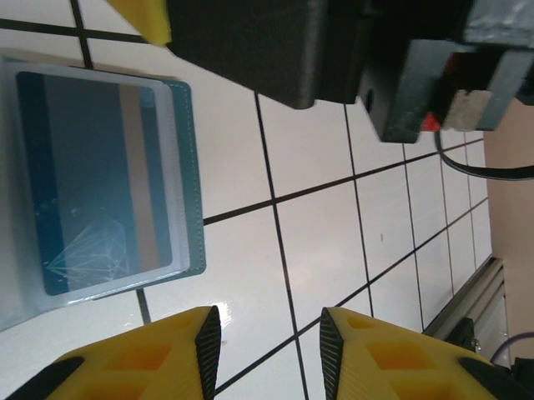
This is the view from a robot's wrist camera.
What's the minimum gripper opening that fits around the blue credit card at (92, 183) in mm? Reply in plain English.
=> Best guess: 54 mm.
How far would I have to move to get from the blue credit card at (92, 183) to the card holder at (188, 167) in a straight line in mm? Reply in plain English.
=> Estimated: 49 mm.
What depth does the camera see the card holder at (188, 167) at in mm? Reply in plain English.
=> Roughly 173 mm.
